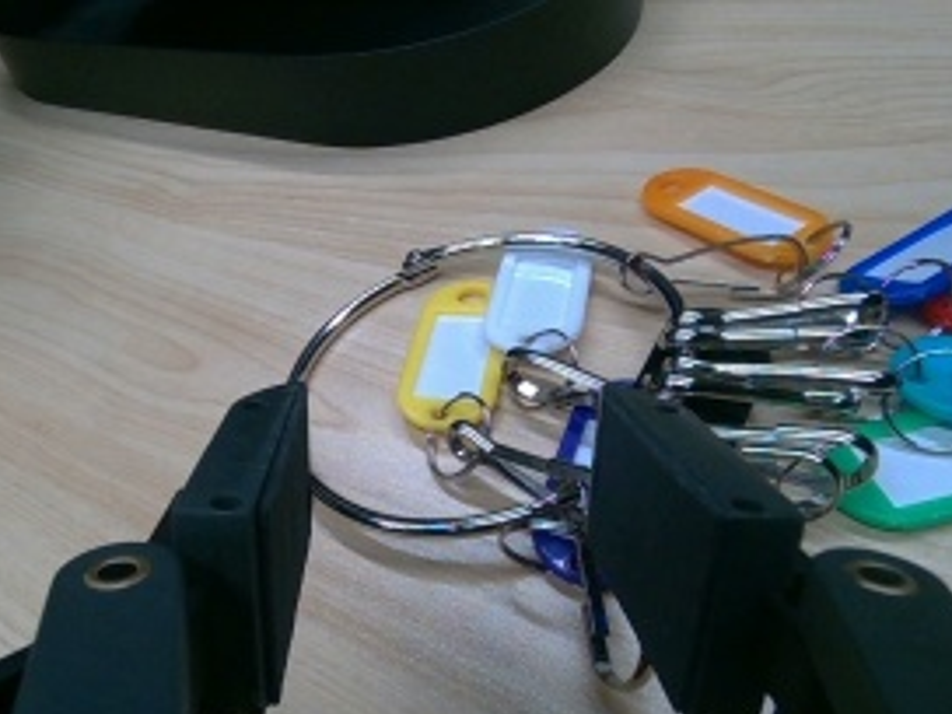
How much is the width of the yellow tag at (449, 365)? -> 20 millimetres
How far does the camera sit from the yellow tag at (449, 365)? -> 168 millimetres
